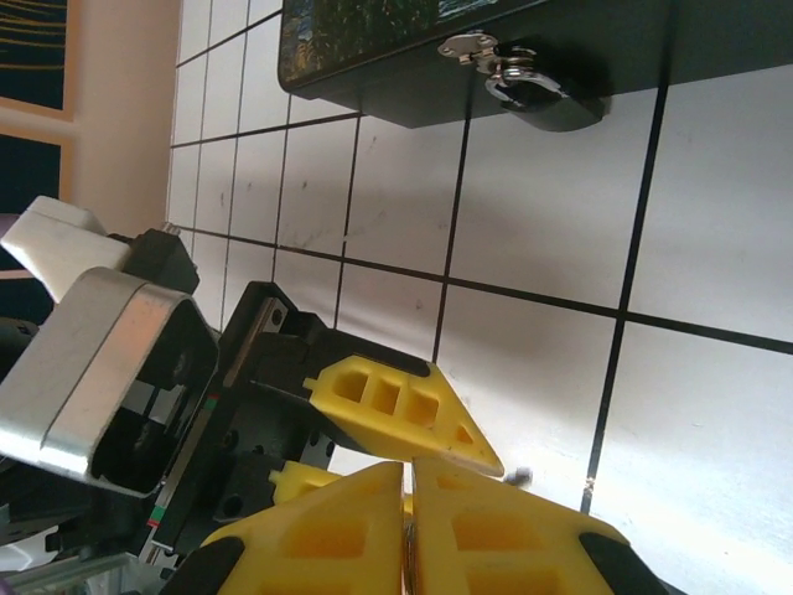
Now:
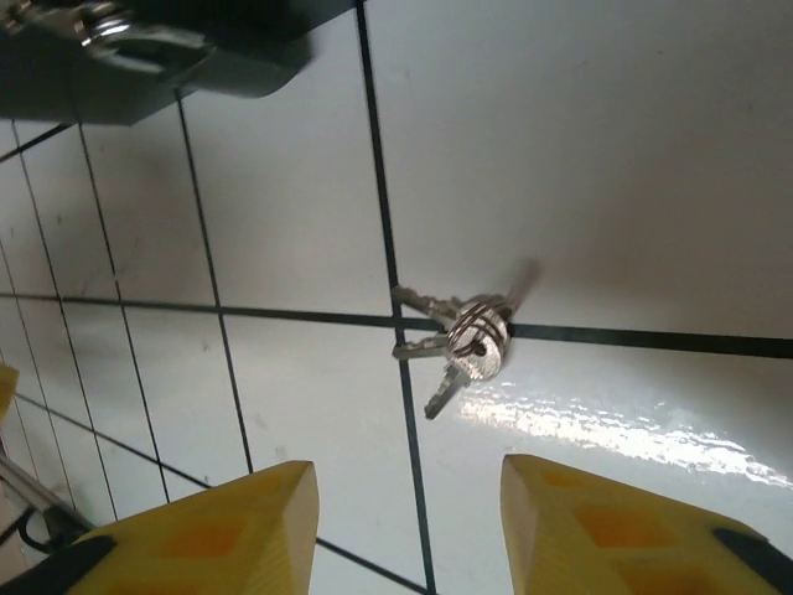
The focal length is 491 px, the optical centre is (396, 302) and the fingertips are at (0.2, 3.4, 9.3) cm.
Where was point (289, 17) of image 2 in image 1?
[603, 83]
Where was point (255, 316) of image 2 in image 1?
[482, 290]
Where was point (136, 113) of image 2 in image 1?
[422, 120]
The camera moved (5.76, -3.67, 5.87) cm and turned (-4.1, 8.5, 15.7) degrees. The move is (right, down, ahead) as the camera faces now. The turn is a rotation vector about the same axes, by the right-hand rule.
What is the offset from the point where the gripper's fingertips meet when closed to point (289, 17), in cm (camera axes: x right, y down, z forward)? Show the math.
In image 1: (603, 83)
Lens distortion: small
With the camera's turn undone = (603, 83) rotated by (4.1, -8.5, -15.7) degrees = (459, 11)
Parallax in x = 459 - 289 = 170 px
Pixels from centre = 459 - 396 = 63 px
Depth = (focal length * move right - pixels from centre * move ahead) / parallax = (491 * 5.76 - 63 * 5.87) / 170 = (2828.16 - 369.81) / 170 = 2458.35 / 170 = 14.5 cm
Right of the camera = (x - centre x) * depth / focal length = (289 - 396) * 14.5 / 491 = -3.2 cm
Down from the camera = (y - centre y) * depth / focal length = (17 - 302) * 14.5 / 491 = -8.4 cm
Offset = (right, down, depth) - fingertips = (-3.2, -8.4, 14.5) - (0.2, 3.4, 9.3) = (-3.4, -11.8, 5.2) cm
Between the fingers? no
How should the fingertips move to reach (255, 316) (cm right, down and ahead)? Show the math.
In image 1: (482, 290)
Lens distortion: small
With the camera's turn undone = (482, 290) rotated by (4.1, -8.5, -15.7) degrees = (398, 243)
Parallax in x = 398 - 255 = 143 px
Pixels from centre = 398 - 396 = 2 px
Depth = (focal length * move right - pixels from centre * move ahead) / parallax = (491 * 5.76 - 2 * 5.87) / 143 = (2828.16 - 11.74) / 143 = 2816.42 / 143 = 19.7 cm
Right of the camera = (x - centre x) * depth / focal length = (255 - 396) * 19.7 / 491 = -5.7 cm
Down from the camera = (y - centre y) * depth / focal length = (316 - 302) * 19.7 / 491 = 0.6 cm
Offset = (right, down, depth) - fingertips = (-5.7, 0.6, 19.7) - (0.2, 3.4, 9.3) = (-5.9, -2.8, 10.4) cm
Between the fingers? no
